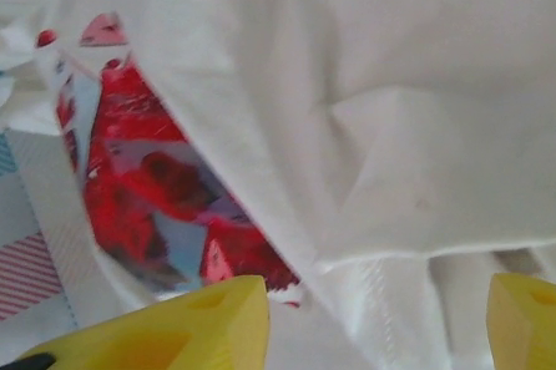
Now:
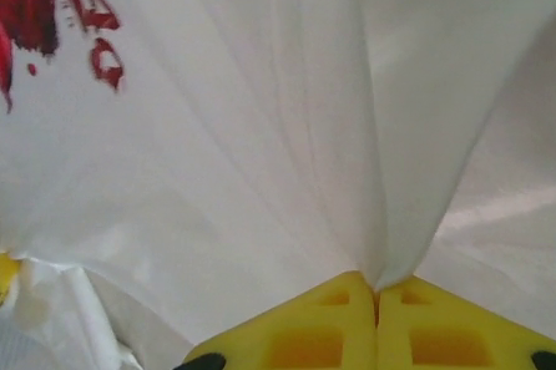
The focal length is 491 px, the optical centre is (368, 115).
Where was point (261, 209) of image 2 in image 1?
out of view
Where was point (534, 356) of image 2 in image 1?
on the gripper
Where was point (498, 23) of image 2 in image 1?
out of view
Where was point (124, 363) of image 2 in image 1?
out of view
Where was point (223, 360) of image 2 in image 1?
on the gripper
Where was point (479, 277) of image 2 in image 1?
out of view
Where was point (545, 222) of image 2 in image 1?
out of view
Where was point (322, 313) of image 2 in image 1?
on the gripper
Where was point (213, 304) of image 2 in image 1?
out of view
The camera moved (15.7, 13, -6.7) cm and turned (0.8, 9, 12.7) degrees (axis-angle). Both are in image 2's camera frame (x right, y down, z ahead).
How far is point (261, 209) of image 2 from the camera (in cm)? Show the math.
In image 1: out of view, so can't triangulate
Estimated depth ≈ 26.5 cm
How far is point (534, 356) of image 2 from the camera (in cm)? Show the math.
In image 1: it moves with the camera, so can't triangulate
Estimated depth ≈ 6.1 cm
